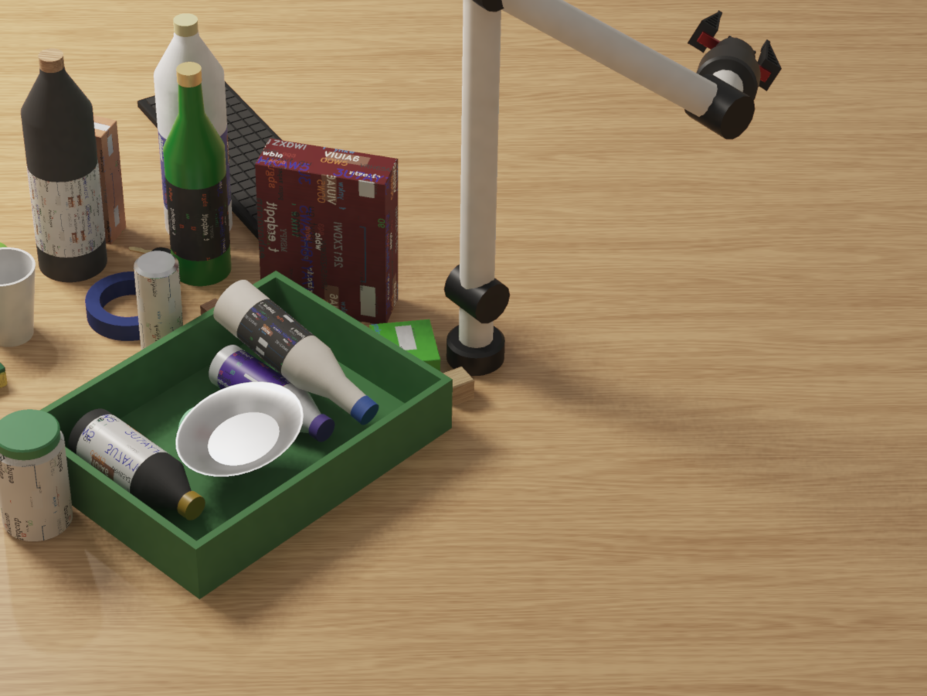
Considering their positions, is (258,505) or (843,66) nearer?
(258,505)

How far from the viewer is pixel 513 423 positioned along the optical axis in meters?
2.854

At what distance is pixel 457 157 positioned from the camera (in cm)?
328.8

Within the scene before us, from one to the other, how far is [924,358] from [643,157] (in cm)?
53.8

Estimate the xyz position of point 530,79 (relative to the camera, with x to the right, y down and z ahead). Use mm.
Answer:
(96, -386, 3446)

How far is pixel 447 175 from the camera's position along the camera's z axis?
3.253 meters

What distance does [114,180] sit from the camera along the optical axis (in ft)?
10.107

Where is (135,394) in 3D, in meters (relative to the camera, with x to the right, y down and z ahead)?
(-0.389, 0.055, 2.845)

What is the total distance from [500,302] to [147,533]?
0.527 m

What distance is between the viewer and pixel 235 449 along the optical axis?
2.724 m

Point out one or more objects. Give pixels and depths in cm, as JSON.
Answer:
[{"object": "cube", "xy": [461, 385], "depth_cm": 286.2}, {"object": "can", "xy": [157, 295], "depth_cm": 286.6}]

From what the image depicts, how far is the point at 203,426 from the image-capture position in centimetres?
275.6

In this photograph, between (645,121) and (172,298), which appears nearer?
(172,298)

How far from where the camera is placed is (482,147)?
2725 mm

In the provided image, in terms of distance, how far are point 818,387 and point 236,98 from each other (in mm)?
959

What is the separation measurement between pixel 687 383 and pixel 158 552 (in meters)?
0.694

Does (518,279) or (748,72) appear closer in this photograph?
(748,72)

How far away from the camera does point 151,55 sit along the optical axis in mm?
3480
